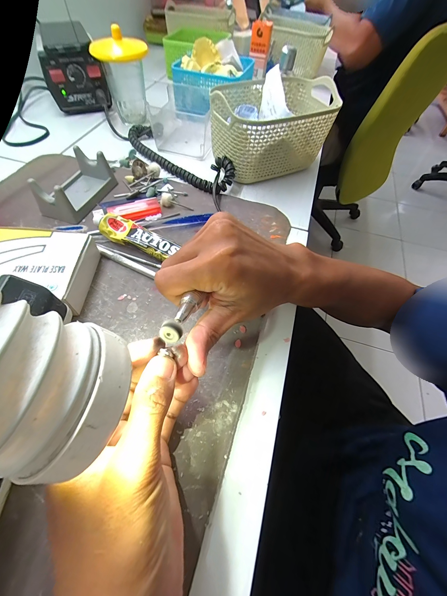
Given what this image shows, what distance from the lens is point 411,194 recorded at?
170.0cm

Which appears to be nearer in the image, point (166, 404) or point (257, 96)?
point (166, 404)

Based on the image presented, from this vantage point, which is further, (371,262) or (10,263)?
(371,262)

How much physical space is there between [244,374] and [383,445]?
0.346 meters

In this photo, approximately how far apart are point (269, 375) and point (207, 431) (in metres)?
0.070

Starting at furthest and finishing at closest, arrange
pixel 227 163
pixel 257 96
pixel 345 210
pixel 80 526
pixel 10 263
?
pixel 345 210
pixel 257 96
pixel 227 163
pixel 10 263
pixel 80 526

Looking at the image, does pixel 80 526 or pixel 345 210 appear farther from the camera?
pixel 345 210

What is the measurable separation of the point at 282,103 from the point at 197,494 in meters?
0.425

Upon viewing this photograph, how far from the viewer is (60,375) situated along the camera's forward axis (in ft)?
0.254

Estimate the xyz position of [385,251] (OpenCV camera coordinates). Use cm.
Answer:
(94.5, -25.9, 146.5)

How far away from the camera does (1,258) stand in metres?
0.210

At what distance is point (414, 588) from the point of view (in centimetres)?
16.7

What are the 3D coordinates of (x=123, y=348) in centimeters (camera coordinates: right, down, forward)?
(-4.4, 2.3, 10.1)

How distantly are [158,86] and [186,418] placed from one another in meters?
0.720

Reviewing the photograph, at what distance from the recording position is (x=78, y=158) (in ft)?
1.035

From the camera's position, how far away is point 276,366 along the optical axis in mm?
211

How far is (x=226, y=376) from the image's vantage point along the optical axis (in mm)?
198

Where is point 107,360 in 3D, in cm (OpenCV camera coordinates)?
(-4.5, 2.5, 8.9)

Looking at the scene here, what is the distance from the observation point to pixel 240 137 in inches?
12.05

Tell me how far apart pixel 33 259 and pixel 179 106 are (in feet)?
1.196

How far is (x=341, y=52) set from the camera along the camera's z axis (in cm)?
81.6

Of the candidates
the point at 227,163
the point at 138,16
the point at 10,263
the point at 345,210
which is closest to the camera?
the point at 10,263

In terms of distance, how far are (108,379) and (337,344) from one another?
549 millimetres
